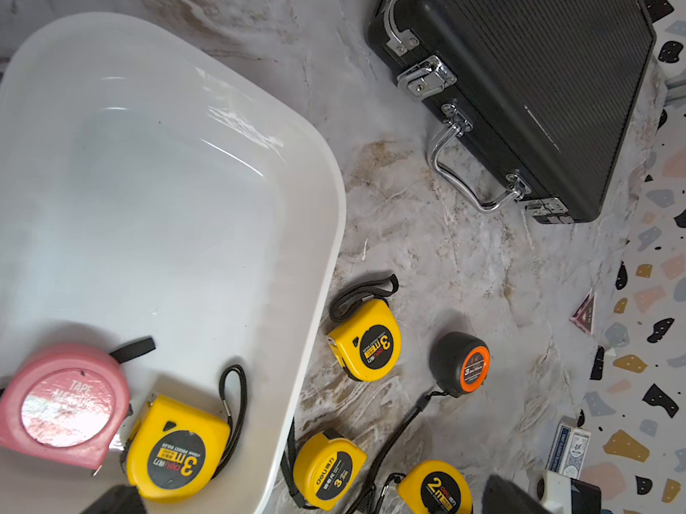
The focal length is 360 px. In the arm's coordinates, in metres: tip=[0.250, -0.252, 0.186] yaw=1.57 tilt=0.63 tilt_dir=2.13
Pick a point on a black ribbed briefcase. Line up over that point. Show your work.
Black ribbed briefcase: at (526, 79)
Spot straight below the gripper: (181, 345)
Offset right in the picture ~ 0.257 m
Offset up in the picture ~ 0.182 m
Picture right, in the arm's axes = (cos(yaw), sin(yaw)) = (cos(1.57), sin(1.57)) = (0.001, 1.000)
Picture up, in the arm's axes = (-sin(yaw), cos(yaw)) = (-1.000, 0.001)
Move = offset right * picture right + offset up * picture up = 0.257 * (0.001, 1.000) + 0.182 * (-1.000, 0.001) = (-0.182, 0.257) m
Target = tip + move = (0.250, -0.252) + (-0.182, 0.257) = (0.068, 0.005) m
Length of the move = sqrt((-0.182)**2 + 0.257**2) = 0.315 m
Lined up before moving (within 0.02 m)? 0.315 >= 0.02, so no
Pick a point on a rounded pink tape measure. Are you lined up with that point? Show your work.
Rounded pink tape measure: at (59, 406)
Spot straight below the gripper: (181, 345)
Offset right in the picture ~ -0.067 m
Offset up in the picture ~ -0.017 m
Picture right, in the arm's axes = (cos(yaw), sin(yaw)) = (cos(1.57), sin(1.57)) = (0.001, 1.000)
Picture up, in the arm's axes = (-sin(yaw), cos(yaw)) = (-1.000, 0.001)
Move = offset right * picture right + offset up * picture up = -0.067 * (0.001, 1.000) + (-0.017) * (-1.000, 0.001) = (0.017, -0.067) m
Target = tip + move = (0.250, -0.252) + (0.017, -0.067) = (0.267, -0.319) m
Length of the move = sqrt(0.017**2 + (-0.067)**2) = 0.069 m
Lined up (within 0.02 m)? 0.069 >= 0.02, so no
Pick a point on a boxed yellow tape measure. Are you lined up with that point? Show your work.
Boxed yellow tape measure: at (178, 453)
Spot straight below the gripper: (181, 345)
Offset right in the picture ~ -0.009 m
Offset up in the picture ~ -0.059 m
Picture right, in the arm's axes = (cos(yaw), sin(yaw)) = (cos(1.57), sin(1.57)) = (0.001, 1.000)
Picture up, in the arm's axes = (-sin(yaw), cos(yaw)) = (-1.000, 0.001)
Move = offset right * picture right + offset up * picture up = -0.009 * (0.001, 1.000) + (-0.059) * (-1.000, 0.001) = (0.059, -0.009) m
Target = tip + move = (0.250, -0.252) + (0.059, -0.009) = (0.309, -0.261) m
Length of the move = sqrt(0.059**2 + (-0.009)**2) = 0.060 m
Lined up (within 0.02 m)? 0.060 >= 0.02, so no
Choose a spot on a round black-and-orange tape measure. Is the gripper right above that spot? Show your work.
Round black-and-orange tape measure: at (459, 362)
Spot straight below the gripper: (181, 345)
Offset right in the picture ~ 0.240 m
Offset up in the picture ~ -0.042 m
Picture right, in the arm's axes = (cos(yaw), sin(yaw)) = (cos(1.57), sin(1.57)) = (0.001, 1.000)
Picture up, in the arm's axes = (-sin(yaw), cos(yaw)) = (-1.000, 0.001)
Move = offset right * picture right + offset up * picture up = 0.240 * (0.001, 1.000) + (-0.042) * (-1.000, 0.001) = (0.042, 0.240) m
Target = tip + move = (0.250, -0.252) + (0.042, 0.240) = (0.292, -0.012) m
Length of the move = sqrt(0.042**2 + 0.240**2) = 0.244 m
Lined up (within 0.02 m)? 0.244 >= 0.02, so no
